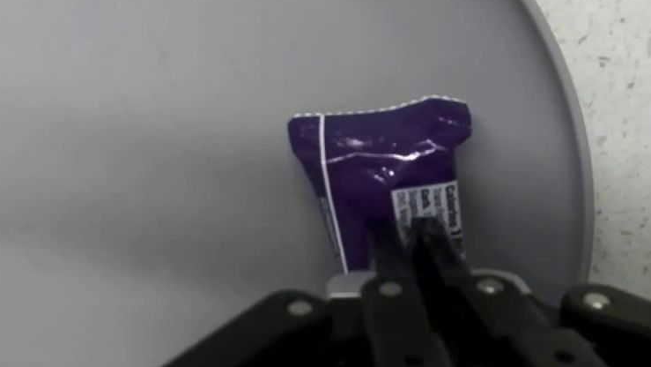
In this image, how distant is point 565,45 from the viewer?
0.19m

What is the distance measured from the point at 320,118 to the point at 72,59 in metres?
0.07

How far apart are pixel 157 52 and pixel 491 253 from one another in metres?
0.12

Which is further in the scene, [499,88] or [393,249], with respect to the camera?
[499,88]

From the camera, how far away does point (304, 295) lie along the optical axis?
124 millimetres

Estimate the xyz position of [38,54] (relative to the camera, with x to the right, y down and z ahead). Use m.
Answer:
(-0.077, -0.035, 0.169)

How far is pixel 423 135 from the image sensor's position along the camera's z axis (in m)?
0.17

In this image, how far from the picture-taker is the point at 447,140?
173 mm

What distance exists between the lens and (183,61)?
0.574 ft

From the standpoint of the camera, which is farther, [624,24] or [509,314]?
[624,24]

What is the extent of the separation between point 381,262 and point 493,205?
7.0 cm

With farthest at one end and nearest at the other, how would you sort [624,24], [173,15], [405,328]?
[624,24] > [173,15] > [405,328]

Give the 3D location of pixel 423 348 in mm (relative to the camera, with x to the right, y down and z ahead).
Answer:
(15, 26, 101)

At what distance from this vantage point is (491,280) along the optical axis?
13.2 centimetres

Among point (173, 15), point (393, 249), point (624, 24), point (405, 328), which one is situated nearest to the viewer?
point (405, 328)

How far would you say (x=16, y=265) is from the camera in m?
0.19

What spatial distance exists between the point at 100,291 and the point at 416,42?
119 mm

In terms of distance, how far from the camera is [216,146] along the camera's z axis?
18.4 cm

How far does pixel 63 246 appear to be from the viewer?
7.35 inches

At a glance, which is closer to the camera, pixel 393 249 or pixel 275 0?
pixel 393 249

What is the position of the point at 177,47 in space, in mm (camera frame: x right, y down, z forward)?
(-40, -37, 173)

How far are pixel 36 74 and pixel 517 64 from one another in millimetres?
132

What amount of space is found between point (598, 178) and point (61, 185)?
0.538ft
